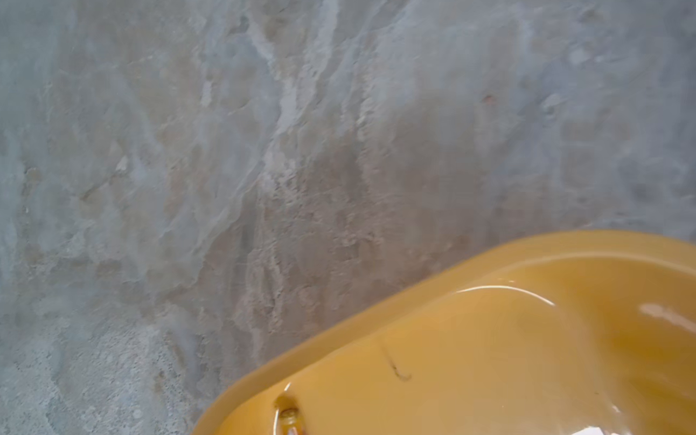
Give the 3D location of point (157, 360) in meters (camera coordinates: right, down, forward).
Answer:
(-0.095, 0.066, 0.159)

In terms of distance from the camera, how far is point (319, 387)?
15.0cm

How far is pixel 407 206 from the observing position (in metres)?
0.154

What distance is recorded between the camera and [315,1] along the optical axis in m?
0.156

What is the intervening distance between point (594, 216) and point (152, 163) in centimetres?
17.8

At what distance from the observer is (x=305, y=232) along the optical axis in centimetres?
15.6

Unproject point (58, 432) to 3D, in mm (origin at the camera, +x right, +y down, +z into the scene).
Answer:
(-160, 111, 160)

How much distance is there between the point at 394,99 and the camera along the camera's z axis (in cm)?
15.4

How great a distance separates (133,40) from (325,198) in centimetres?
11.1

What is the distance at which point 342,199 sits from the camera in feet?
0.511

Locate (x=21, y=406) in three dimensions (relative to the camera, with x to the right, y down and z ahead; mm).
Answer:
(-186, 100, 162)

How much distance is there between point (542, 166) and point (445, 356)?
7.4cm

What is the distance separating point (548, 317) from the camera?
146 mm

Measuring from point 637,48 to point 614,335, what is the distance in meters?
0.090

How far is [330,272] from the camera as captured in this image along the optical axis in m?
0.155

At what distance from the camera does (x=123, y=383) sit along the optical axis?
0.159 meters

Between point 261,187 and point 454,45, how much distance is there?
0.088 meters

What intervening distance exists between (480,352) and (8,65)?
0.253 metres
